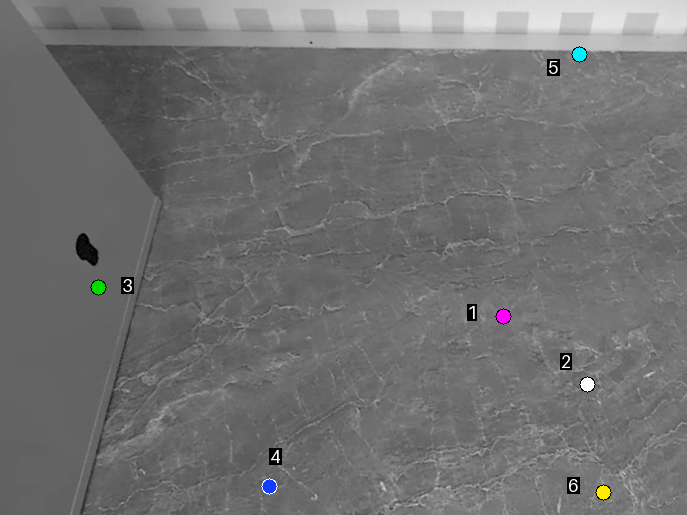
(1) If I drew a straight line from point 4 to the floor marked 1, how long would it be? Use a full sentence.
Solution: The vector from point 4 to the floor marked 1 has a length of 17.8 centimetres.
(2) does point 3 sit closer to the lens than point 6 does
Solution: no
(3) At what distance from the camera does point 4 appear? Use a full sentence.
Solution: From the lens, point 4 is about 38.8 centimetres away.
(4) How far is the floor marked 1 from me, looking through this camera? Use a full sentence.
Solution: The distance from the camera to the floor marked 1 is 40.7 centimetres.
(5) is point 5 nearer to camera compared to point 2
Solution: no
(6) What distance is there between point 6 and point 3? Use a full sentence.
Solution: The segment joining point 6 and point 3 has a length of 33.2 centimetres.
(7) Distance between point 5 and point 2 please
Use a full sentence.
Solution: The segment joining point 5 and point 2 has a length of 27.8 centimetres.
